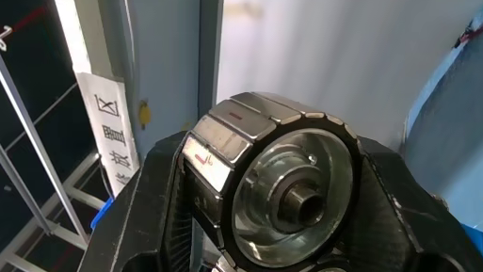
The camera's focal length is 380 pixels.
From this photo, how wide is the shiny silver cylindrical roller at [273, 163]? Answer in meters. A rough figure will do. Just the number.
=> 0.04
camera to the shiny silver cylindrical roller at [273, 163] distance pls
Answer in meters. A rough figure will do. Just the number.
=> 0.07
